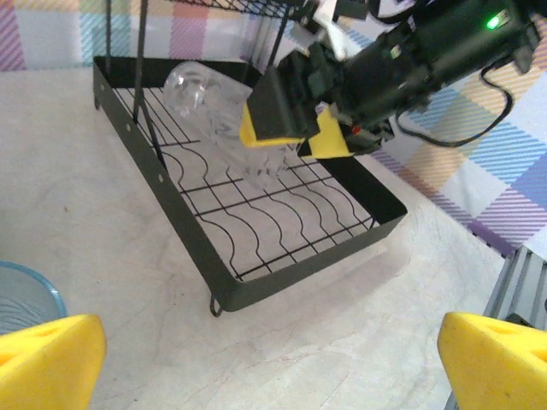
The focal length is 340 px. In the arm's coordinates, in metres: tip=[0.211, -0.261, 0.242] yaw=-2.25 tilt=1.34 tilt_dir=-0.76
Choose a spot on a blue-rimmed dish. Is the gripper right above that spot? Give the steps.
Blue-rimmed dish: at (21, 295)
Spot straight below the gripper: below the image
Gap right in the image ≈ -0.104 m
Gap up in the image ≈ 0.055 m
Image right, in the arm's axes = (cos(yaw), sin(yaw)) = (cos(-2.25), sin(-2.25)) = (-0.628, -0.778)
Image up, in the arm's axes = (-sin(yaw), cos(yaw)) = (0.778, -0.628)
Move = gap right · image right + gap up · image up = -0.104 · (-0.628, -0.778) + 0.055 · (0.778, -0.628) = (0.108, 0.046) m
Goal = tip + move = (0.211, -0.261) + (0.108, 0.046) = (0.319, -0.215) m
Distance to move = √(0.108² + 0.046²) = 0.117 m
Lined up (within 0.02 m)? 0.117 ≥ 0.02, so no
